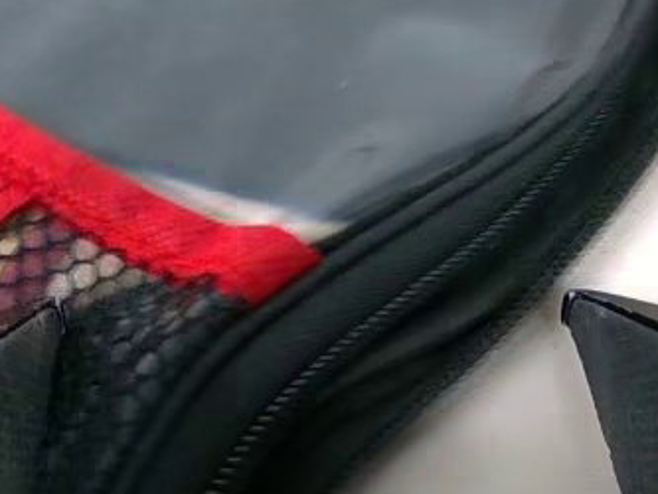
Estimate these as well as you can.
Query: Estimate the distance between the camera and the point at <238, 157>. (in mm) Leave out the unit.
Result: 115
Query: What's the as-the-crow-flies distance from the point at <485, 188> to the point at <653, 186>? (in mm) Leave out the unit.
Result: 29
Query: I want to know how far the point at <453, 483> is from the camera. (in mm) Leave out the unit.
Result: 104
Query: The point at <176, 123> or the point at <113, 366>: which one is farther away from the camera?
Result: point at <176, 123>
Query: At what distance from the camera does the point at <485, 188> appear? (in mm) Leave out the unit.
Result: 106
